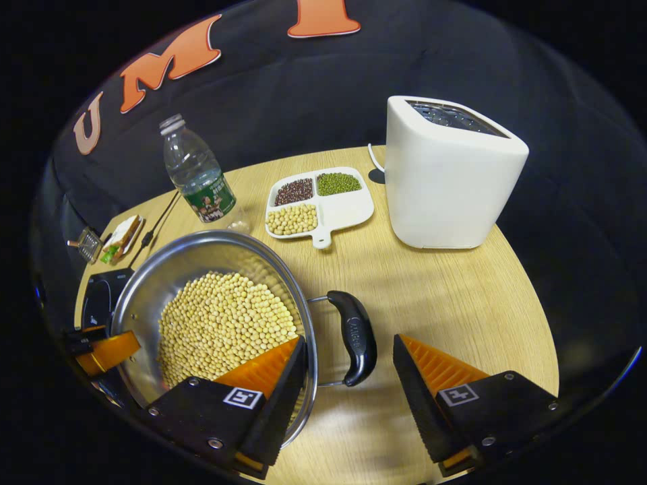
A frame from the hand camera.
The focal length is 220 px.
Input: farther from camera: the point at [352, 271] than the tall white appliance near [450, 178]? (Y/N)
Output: Y
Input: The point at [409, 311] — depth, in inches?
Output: 6.4 inches
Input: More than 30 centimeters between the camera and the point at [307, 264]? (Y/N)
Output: N
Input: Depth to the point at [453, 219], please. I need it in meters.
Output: 0.165 meters
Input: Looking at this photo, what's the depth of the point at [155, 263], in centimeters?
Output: 19.3 centimeters
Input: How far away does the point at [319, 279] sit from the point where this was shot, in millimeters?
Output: 202 millimeters
